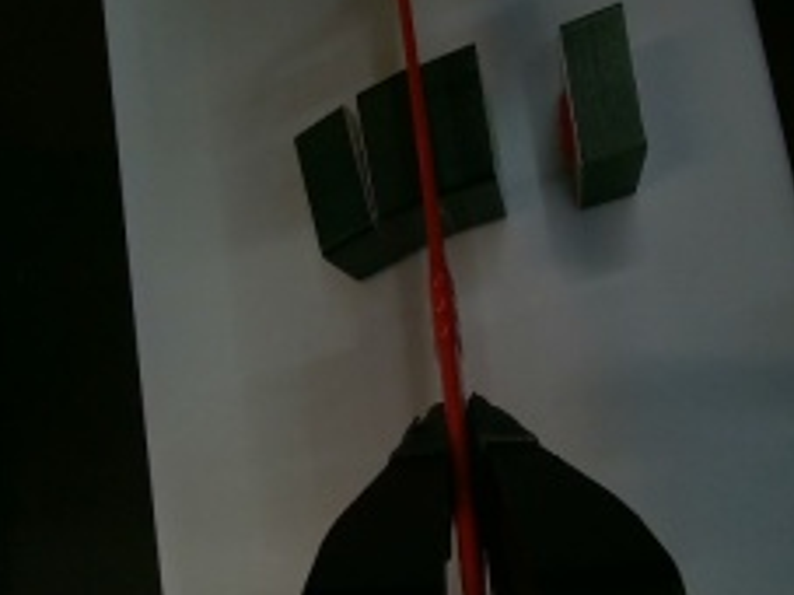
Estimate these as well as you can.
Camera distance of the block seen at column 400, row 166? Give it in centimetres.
around 18.0 centimetres
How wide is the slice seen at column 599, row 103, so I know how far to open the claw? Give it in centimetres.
around 2.0 centimetres
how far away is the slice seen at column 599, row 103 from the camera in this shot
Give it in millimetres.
around 171 millimetres
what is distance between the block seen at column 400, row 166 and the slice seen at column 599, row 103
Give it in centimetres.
around 6.5 centimetres
